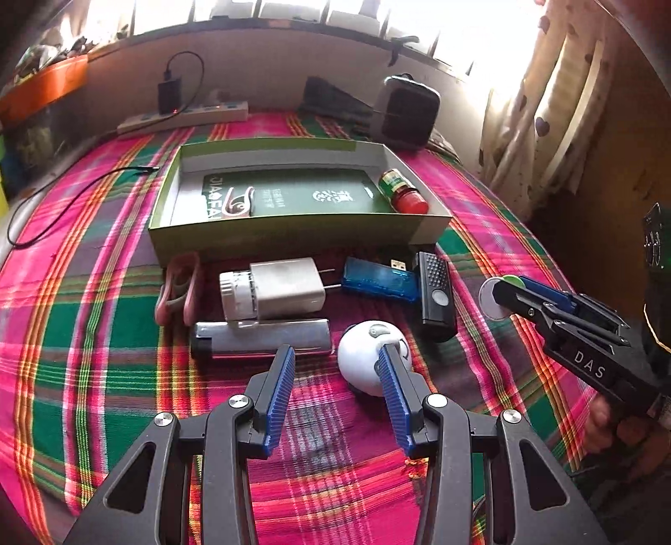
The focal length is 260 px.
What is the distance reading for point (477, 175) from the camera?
547 mm

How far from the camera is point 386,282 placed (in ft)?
0.56

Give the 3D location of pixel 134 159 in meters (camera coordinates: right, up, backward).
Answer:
(-0.276, 0.174, -0.246)

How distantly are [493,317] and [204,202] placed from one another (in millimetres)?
263

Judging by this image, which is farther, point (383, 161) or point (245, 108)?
point (245, 108)

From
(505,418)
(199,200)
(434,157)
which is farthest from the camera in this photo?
(434,157)

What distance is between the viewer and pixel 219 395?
117 millimetres

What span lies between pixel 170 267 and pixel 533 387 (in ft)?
0.94

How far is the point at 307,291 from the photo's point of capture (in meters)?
0.15

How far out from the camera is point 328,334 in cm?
14.3

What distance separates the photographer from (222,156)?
9.28 inches

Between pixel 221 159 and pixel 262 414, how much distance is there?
263 millimetres

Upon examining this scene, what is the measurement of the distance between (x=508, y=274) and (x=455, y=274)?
0.09m

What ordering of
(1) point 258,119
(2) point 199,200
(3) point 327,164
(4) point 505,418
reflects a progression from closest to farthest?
(4) point 505,418
(2) point 199,200
(3) point 327,164
(1) point 258,119

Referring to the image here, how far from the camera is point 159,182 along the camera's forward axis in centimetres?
21.7

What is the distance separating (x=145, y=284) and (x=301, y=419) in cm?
13.5

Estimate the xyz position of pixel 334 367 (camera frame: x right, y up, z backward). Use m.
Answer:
(0.000, -0.047, -0.142)

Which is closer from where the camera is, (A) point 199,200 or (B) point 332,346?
(B) point 332,346

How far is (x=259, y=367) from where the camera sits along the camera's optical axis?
133 mm

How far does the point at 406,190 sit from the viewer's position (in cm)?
23.6

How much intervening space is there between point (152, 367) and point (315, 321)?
10.0cm

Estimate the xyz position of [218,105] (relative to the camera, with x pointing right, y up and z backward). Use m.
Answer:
(-0.218, 0.338, -0.362)

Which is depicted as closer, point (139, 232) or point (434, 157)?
point (139, 232)
